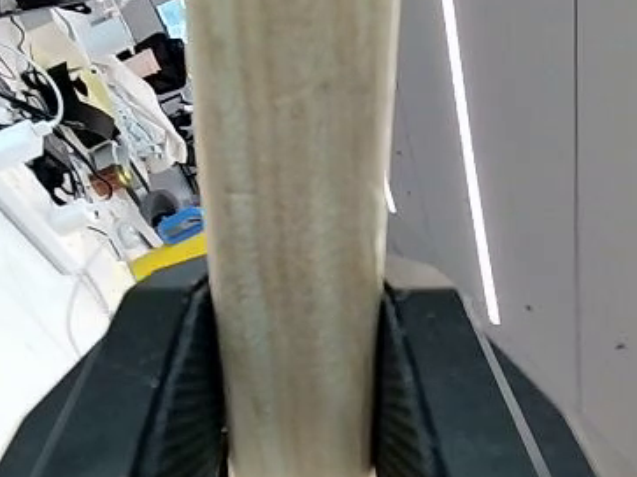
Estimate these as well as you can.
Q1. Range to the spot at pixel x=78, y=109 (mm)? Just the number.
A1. 1021

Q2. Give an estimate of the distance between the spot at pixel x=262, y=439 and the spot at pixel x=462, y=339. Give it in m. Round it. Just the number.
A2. 0.03

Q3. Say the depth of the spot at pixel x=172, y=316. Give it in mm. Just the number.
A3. 72

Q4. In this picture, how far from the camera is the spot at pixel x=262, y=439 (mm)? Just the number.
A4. 81

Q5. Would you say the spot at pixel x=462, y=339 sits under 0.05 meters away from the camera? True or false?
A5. false

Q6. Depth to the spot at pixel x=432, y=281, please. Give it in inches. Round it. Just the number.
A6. 3

